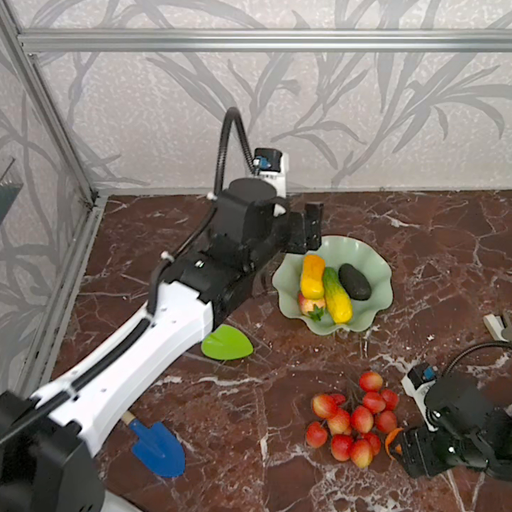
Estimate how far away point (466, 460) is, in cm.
69.1
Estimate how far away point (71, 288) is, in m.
1.092
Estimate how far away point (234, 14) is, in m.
0.945
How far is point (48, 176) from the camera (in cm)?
111.8
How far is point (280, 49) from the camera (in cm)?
100.7
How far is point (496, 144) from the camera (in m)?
1.193
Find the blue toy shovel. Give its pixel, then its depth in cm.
(156, 444), 86.0 cm
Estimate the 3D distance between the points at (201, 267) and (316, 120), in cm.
63.7
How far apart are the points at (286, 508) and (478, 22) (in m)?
0.904
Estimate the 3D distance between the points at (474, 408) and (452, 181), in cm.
73.0
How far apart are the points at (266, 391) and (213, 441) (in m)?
0.121
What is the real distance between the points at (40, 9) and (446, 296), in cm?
93.1
